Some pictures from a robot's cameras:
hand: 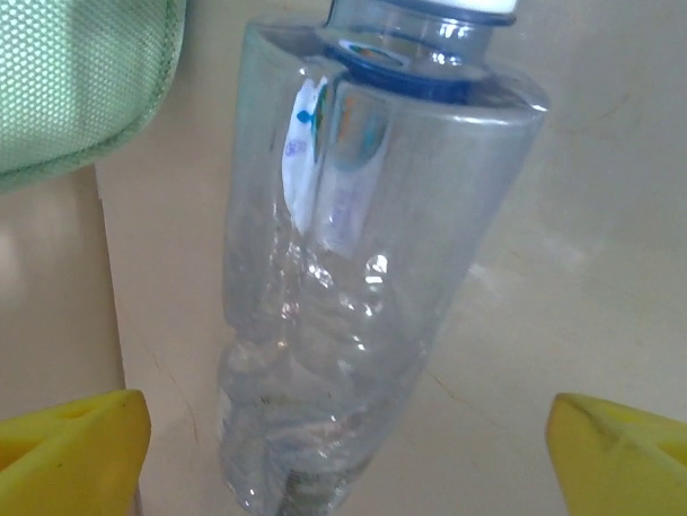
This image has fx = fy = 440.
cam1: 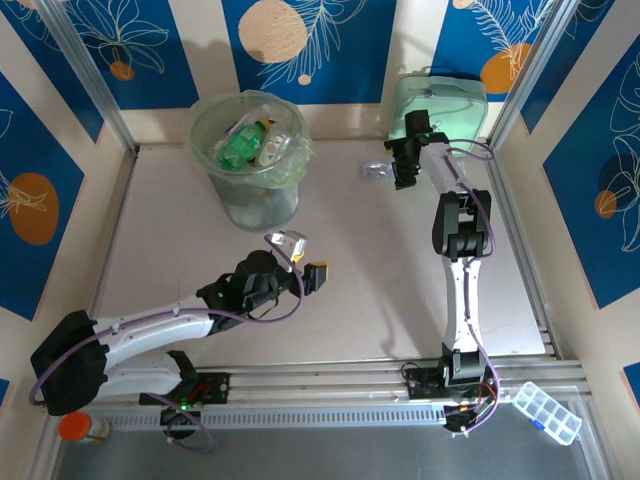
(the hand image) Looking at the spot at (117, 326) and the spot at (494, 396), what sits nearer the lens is the spot at (494, 396).
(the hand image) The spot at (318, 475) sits 12 centimeters from the camera.
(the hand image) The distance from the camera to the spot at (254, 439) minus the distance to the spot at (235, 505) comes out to -17 centimeters.
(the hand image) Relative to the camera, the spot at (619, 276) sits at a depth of 10 centimeters.
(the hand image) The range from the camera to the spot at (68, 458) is 7 centimeters.
